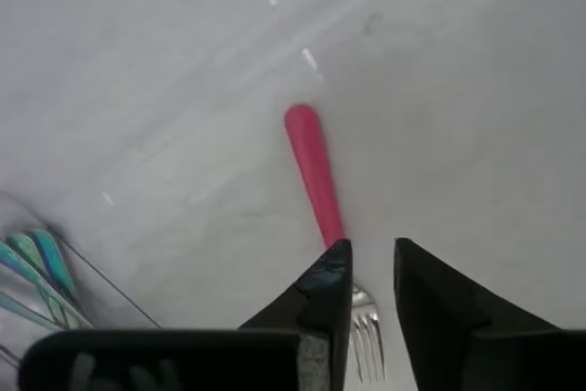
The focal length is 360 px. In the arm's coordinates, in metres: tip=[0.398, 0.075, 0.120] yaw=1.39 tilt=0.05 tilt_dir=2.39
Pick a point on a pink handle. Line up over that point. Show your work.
Pink handle: at (302, 124)
Where the gripper would land: (346, 169)
Offset right in the picture ≈ -0.024 m
Offset up in the picture ≈ 0.028 m
Picture right, in the arm's axes = (cos(yaw), sin(yaw)) = (cos(1.39), sin(1.39)) = (0.180, 0.984)
Picture up, in the arm's axes = (-sin(yaw), cos(yaw)) = (-0.984, 0.180)
Move = offset right × picture right + offset up × picture up = -0.024 × (0.180, 0.984) + 0.028 × (-0.984, 0.180) = (-0.032, -0.019) m
New position = tip + move = (0.398, 0.075) + (-0.032, -0.019) = (0.366, 0.056) m
Length of the move = √((-0.032)² + (-0.019)²) = 0.037 m
Already lined up (within 0.02 m)? 0.037 ≥ 0.02, so no
